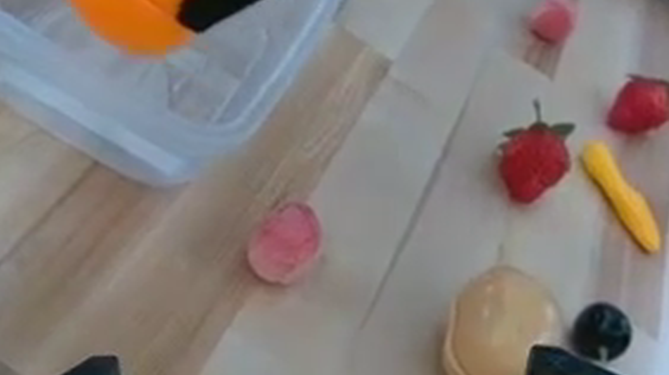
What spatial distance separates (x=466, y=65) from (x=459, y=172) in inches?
3.56

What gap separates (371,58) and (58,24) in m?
0.17

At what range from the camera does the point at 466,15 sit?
0.49 metres

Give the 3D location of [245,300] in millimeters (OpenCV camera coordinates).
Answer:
(-34, 42, 283)

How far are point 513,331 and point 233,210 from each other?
11.7 cm

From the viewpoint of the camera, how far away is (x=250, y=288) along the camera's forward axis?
28.8cm

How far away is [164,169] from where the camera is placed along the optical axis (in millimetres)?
283

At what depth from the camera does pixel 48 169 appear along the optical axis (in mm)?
278

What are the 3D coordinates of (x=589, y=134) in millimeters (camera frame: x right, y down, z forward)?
(146, -30, 469)

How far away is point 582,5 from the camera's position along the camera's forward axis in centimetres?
57.4

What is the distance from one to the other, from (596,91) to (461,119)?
0.13 meters

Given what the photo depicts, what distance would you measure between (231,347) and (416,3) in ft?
0.90

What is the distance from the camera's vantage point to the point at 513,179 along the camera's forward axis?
39.1cm

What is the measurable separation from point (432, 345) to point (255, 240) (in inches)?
3.39

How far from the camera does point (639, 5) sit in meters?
0.62

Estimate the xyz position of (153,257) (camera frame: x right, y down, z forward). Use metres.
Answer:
(-0.067, 0.026, 0.276)

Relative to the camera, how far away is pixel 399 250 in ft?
1.10

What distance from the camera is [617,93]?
51.7 cm
